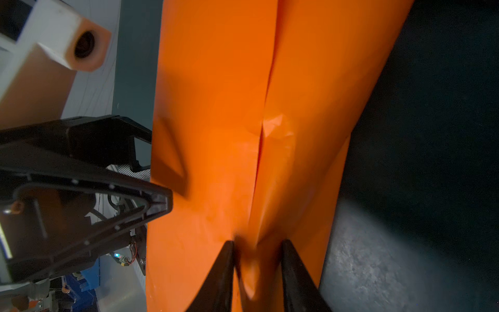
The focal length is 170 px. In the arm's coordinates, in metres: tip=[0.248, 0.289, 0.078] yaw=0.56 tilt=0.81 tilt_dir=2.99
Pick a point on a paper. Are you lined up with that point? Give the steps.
Paper: at (216, 108)
Where the gripper would land if it went straight down: (253, 249)
Gap right in the picture: about -0.013 m
Gap up in the picture: about 0.072 m
Picture right, in the arm's axes = (cos(yaw), sin(yaw)) = (cos(0.56), sin(0.56)) = (0.847, 0.531)
Picture up, in the arm's axes = (-sin(yaw), cos(yaw)) = (-0.531, 0.847)
Move = gap right * picture right + gap up * picture up = -0.013 * (0.847, 0.531) + 0.072 * (-0.531, 0.847) = (-0.049, 0.054) m
Goal = tip + move = (0.248, 0.289) + (-0.049, 0.054) = (0.199, 0.343) m
Length of the move = sqrt((-0.049)^2 + 0.054^2) = 0.073 m
Lined up (within 0.02 m)? 0.073 >= 0.02, so no
